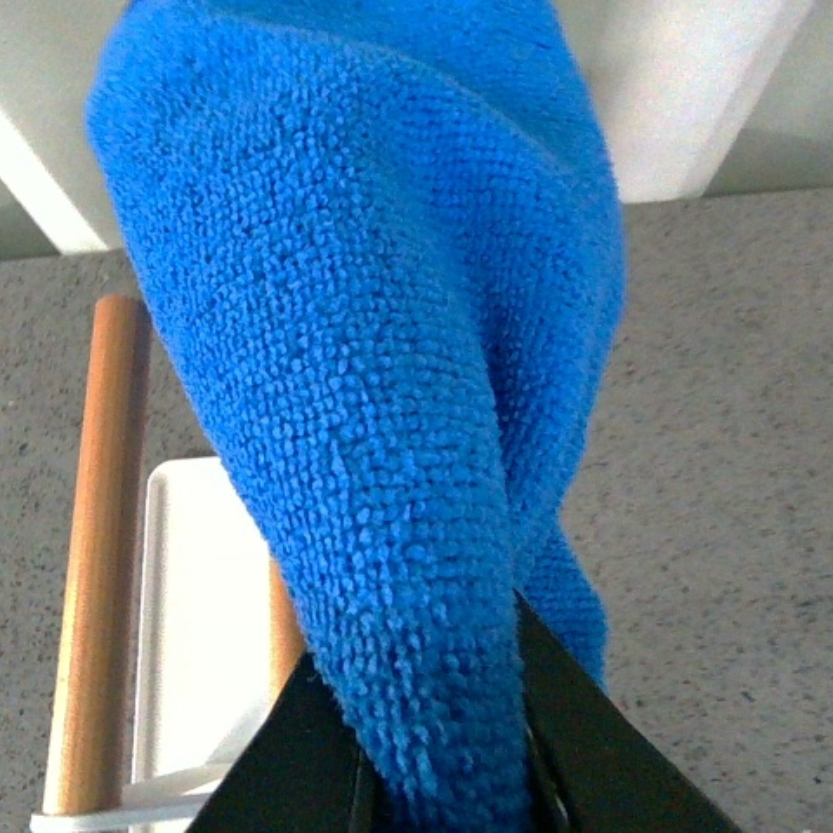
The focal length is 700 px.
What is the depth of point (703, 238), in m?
0.341
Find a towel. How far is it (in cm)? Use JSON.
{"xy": [361, 190], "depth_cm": 8.1}
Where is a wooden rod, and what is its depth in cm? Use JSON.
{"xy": [89, 712], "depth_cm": 13.2}
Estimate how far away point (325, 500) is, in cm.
6.9
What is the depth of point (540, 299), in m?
0.100
